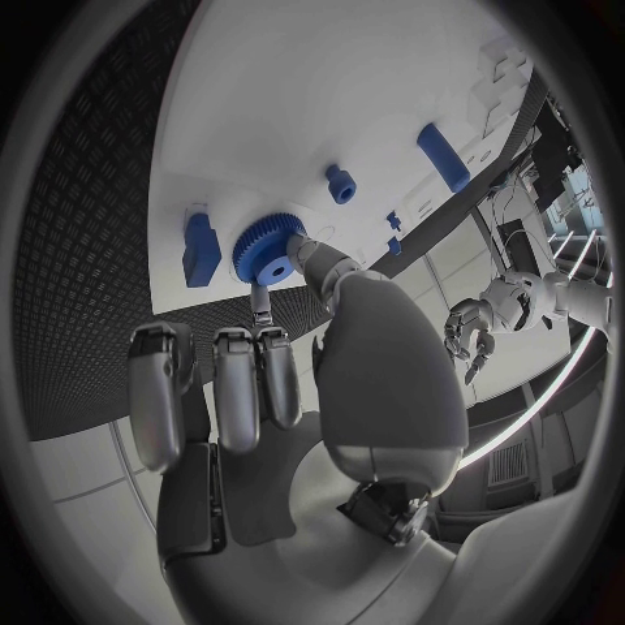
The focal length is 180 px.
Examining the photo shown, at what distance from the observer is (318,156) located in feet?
0.273

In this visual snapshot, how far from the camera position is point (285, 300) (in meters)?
0.305

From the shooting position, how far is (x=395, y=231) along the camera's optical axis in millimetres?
270

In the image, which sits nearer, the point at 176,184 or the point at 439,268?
the point at 176,184

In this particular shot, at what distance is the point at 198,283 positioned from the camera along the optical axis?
8.3cm

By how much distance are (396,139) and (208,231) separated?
0.423 feet

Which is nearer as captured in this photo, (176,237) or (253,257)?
(176,237)

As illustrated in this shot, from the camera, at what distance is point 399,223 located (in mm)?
199

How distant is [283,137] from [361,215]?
0.423 ft

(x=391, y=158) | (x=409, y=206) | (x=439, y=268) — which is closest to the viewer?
(x=391, y=158)

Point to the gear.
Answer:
(270, 251)

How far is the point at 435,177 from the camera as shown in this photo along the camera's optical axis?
0.153 m

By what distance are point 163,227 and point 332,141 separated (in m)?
0.097

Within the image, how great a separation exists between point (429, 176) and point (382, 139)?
0.121 meters

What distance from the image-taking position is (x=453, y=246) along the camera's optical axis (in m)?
1.071

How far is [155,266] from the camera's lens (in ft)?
0.280

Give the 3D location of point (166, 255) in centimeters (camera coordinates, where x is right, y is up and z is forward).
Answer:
(-8.7, 2.8, 8.5)

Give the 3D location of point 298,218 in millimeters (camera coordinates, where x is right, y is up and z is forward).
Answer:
(-7, 59, 129)

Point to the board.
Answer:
(326, 78)
